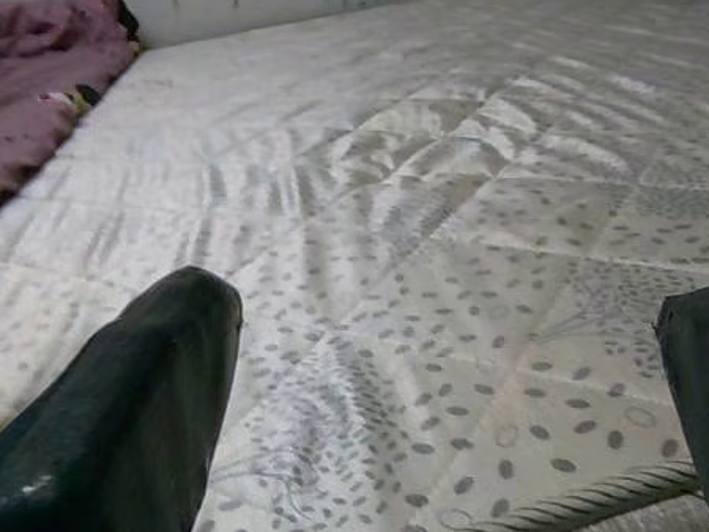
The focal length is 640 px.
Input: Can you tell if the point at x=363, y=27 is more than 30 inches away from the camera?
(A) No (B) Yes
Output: (B)
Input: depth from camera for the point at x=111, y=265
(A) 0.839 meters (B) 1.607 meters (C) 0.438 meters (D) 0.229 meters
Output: (C)
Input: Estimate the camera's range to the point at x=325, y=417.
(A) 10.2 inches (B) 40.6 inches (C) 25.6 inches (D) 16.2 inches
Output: (A)
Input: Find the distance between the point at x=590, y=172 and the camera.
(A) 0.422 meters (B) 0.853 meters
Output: (A)
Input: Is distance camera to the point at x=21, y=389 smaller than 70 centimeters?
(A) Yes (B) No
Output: (A)
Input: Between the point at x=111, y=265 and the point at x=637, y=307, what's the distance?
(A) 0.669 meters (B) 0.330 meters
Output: (B)
